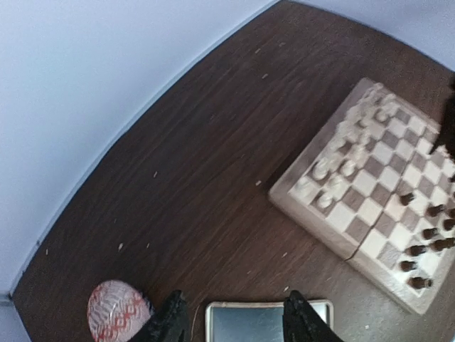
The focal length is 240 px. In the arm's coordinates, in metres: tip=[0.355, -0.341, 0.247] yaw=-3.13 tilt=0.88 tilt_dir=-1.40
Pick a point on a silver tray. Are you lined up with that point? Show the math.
Silver tray: at (266, 325)
Spot straight below the gripper: (268, 289)
Gap right in the image ≈ -0.004 m
Gap up in the image ≈ -0.050 m
Image right, in the arm's axes = (cos(yaw), sin(yaw)) = (cos(-3.13), sin(-3.13)) = (-1.000, -0.012)
Image up, in the arm's axes = (-sin(yaw), cos(yaw)) = (0.012, -1.000)
Move = gap right × image right + gap up × image up = -0.004 × (-1.000, -0.012) + (-0.050) × (0.012, -1.000) = (0.003, 0.050) m
Goal = tip + move = (0.355, -0.341) + (0.003, 0.050) = (0.358, -0.291) m
Length of the move = √(0.003² + 0.050²) = 0.050 m
Lined up (within 0.02 m)? 0.050 ≥ 0.02, so no
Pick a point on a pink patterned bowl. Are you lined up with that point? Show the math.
Pink patterned bowl: at (114, 313)
Spot straight below the gripper: (268, 289)
Gap right in the image ≈ -0.235 m
Gap up in the image ≈ -0.054 m
Image right, in the arm's axes = (cos(yaw), sin(yaw)) = (cos(-3.13), sin(-3.13)) = (-1.000, -0.012)
Image up, in the arm's axes = (-sin(yaw), cos(yaw)) = (0.012, -1.000)
Move = gap right × image right + gap up × image up = -0.235 × (-1.000, -0.012) + (-0.054) × (0.012, -1.000) = (0.234, 0.057) m
Goal = tip + move = (0.355, -0.341) + (0.234, 0.057) = (0.589, -0.284) m
Length of the move = √(0.234² + 0.057²) = 0.241 m
Lined up (within 0.02 m)? 0.241 ≥ 0.02, so no
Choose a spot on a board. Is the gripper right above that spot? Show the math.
Board: at (370, 221)
Spot straight below the gripper: (268, 289)
Gap right in the image ≈ 0.143 m
Gap up in the image ≈ 0.077 m
Image right, in the arm's axes = (cos(yaw), sin(yaw)) = (cos(-3.13), sin(-3.13)) = (-1.000, -0.012)
Image up, in the arm's axes = (-sin(yaw), cos(yaw)) = (0.012, -1.000)
Move = gap right × image right + gap up × image up = 0.143 × (-1.000, -0.012) + 0.077 × (0.012, -1.000) = (-0.142, -0.079) m
Goal = tip + move = (0.355, -0.341) + (-0.142, -0.079) = (0.213, -0.420) m
Length of the move = √((-0.142)² + (-0.079)²) = 0.162 m
Lined up (within 0.02 m)? 0.162 ≥ 0.02, so no
